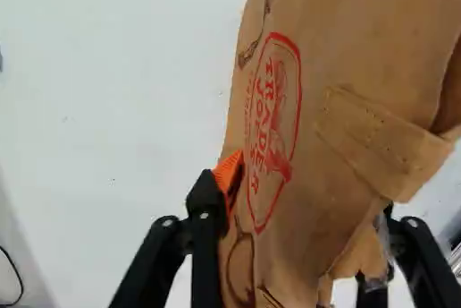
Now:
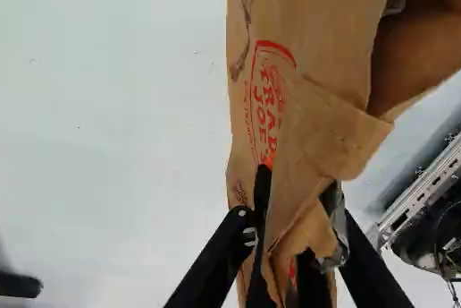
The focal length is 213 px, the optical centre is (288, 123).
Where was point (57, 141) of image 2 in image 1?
[95, 195]
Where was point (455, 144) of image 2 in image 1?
out of view
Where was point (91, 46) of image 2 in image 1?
[119, 100]
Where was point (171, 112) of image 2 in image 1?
[201, 157]
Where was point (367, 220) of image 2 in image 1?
hidden
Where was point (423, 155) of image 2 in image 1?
out of view
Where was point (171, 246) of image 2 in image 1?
hidden
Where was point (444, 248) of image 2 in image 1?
out of view
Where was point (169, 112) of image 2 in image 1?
[199, 158]
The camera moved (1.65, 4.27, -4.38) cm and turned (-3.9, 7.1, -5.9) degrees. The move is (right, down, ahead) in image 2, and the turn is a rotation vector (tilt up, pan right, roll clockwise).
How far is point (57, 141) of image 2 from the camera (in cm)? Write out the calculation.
In image 1: (95, 195)
Lens distortion: too large to triangulate
Depth ≈ 45.0 cm
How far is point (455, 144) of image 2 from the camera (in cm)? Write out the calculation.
In image 1: out of view, so can't triangulate
Depth ≈ 44.5 cm
